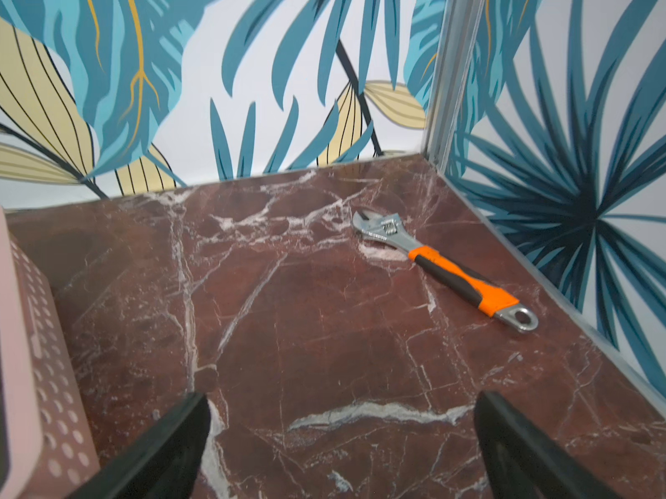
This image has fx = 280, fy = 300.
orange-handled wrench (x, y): (x=440, y=265)
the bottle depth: not in view
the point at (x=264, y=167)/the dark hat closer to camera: no dark hat in view
